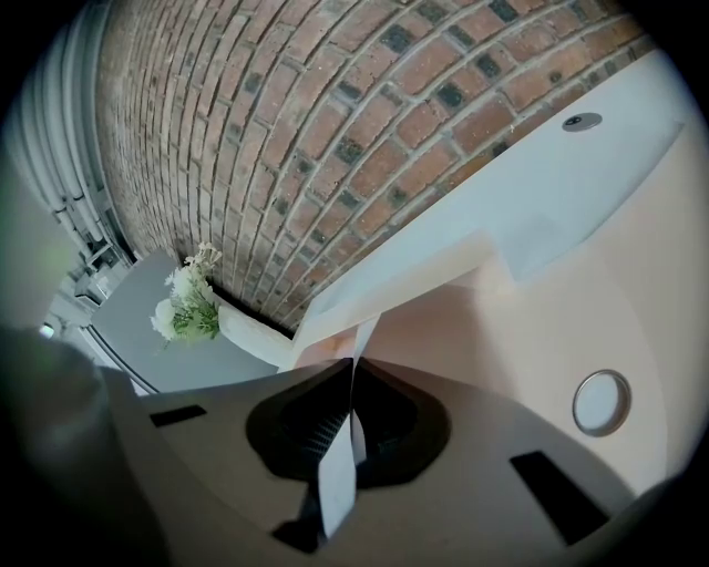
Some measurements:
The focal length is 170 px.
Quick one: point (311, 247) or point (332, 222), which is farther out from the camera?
Point (311, 247)
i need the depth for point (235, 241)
48.1 cm
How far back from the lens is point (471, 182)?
20.7 cm
